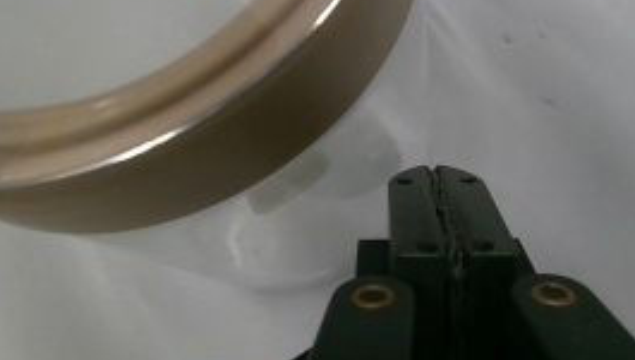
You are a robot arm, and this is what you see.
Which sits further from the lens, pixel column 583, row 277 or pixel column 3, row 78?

pixel column 3, row 78

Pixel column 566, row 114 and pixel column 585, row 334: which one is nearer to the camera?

pixel column 585, row 334

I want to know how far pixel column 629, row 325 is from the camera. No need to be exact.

0.11 m

